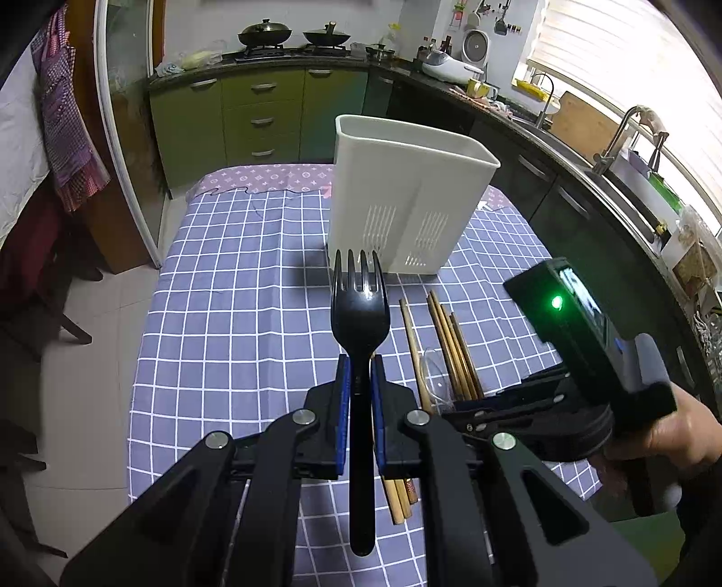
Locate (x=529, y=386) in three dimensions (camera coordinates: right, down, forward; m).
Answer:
(0.113, 0.060, 0.152)

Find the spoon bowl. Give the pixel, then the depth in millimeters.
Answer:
(435, 375), 252 millimeters

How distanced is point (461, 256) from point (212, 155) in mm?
1617

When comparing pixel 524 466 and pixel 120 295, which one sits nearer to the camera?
pixel 524 466

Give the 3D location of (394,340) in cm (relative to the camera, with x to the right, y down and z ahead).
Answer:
(3.5, 4.4, 26.9)

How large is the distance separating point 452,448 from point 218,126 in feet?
5.661

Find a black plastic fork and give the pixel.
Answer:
[359, 311]

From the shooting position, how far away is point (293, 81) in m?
1.182

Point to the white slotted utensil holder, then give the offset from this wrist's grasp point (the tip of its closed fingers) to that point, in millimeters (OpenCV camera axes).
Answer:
(406, 198), offset (43, -119, 101)

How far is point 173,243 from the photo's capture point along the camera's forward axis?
11.85 inches

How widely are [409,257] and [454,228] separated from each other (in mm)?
59

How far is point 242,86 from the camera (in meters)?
1.084

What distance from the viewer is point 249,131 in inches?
52.71

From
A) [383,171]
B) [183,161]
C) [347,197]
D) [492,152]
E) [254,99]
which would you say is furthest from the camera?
[183,161]

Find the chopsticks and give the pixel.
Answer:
[451,347]

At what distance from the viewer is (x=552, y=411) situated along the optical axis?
10.3cm

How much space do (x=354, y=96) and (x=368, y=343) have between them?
70.48 inches

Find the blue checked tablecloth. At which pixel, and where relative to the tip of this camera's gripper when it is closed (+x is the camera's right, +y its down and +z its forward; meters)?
[225,316], offset (-0.132, -0.014, 0.124)

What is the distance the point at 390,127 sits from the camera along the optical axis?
0.223 metres

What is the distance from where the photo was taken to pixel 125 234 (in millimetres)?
921

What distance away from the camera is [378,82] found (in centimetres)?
125.2

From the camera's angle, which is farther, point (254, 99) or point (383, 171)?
point (254, 99)
